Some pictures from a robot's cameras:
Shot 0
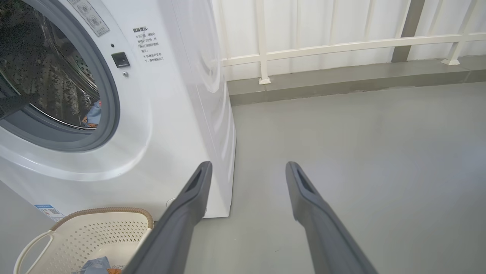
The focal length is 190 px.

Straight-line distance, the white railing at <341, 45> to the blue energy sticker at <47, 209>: 55.1 inches.
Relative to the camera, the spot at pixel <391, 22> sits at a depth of 37.0 inches.
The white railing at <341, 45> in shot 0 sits 39.1 inches from the camera.
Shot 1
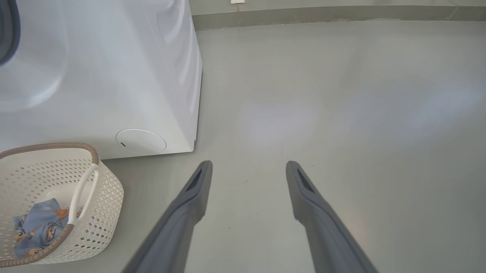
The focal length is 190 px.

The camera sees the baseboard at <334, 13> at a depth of 34.1 inches.
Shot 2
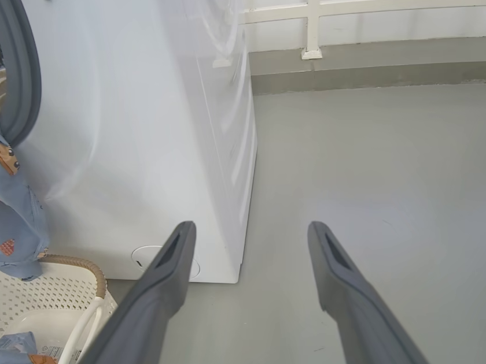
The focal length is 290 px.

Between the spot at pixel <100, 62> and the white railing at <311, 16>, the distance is 32.7 inches.
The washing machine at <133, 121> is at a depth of 10.4 inches.
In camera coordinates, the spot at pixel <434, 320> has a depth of 15.6 inches.
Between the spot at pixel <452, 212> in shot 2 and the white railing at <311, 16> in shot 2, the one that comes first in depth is the spot at pixel <452, 212> in shot 2.
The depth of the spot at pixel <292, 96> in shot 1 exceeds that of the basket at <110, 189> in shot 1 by 8.8 inches.
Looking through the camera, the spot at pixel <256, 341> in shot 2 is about 16.2 inches away.
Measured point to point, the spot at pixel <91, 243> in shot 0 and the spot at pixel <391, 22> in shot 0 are 61.8 inches apart.
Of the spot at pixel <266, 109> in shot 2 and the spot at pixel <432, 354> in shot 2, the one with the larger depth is the spot at pixel <266, 109> in shot 2.
